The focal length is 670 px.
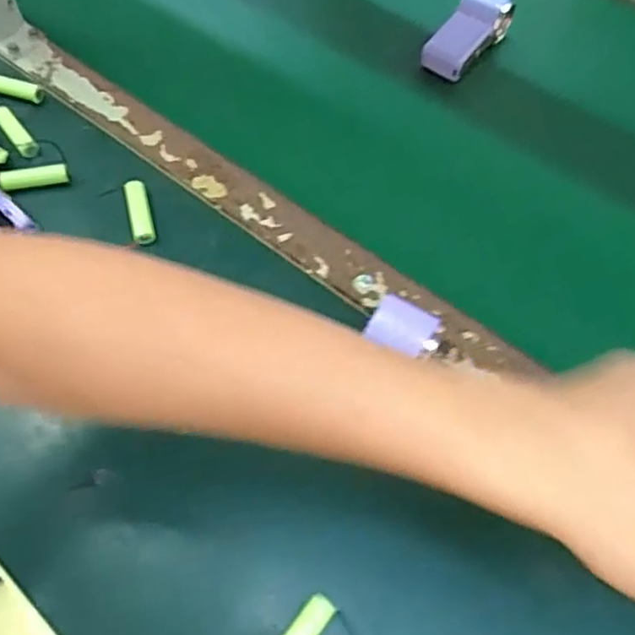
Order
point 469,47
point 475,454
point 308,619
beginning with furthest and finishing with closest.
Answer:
point 469,47 → point 308,619 → point 475,454

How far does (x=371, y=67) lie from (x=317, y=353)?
0.425 m

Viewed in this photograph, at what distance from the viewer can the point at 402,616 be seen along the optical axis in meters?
0.393

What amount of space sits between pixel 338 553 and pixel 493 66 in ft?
1.429

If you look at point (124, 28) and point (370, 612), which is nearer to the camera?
point (370, 612)

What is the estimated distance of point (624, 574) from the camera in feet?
0.845

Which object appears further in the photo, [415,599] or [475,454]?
[415,599]

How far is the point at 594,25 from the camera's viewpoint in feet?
2.180

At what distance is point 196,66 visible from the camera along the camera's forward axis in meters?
0.656

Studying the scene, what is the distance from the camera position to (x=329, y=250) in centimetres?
49.0

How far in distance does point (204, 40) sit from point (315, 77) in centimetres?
12.0

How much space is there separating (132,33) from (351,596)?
559 millimetres

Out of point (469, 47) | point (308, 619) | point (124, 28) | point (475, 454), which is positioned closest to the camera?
point (475, 454)

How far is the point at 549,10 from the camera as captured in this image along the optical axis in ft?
2.193

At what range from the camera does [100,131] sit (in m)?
0.546

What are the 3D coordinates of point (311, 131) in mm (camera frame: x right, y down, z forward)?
(-7, -186, 652)

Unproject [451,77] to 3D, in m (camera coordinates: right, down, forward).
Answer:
(0.118, -0.215, 0.587)

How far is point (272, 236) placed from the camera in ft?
1.635

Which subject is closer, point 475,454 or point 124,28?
point 475,454

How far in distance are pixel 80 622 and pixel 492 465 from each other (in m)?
0.282

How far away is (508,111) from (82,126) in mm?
377

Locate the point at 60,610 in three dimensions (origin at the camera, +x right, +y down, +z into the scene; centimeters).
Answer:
(-15.3, 17.1, 40.3)

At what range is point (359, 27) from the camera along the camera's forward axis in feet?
1.953
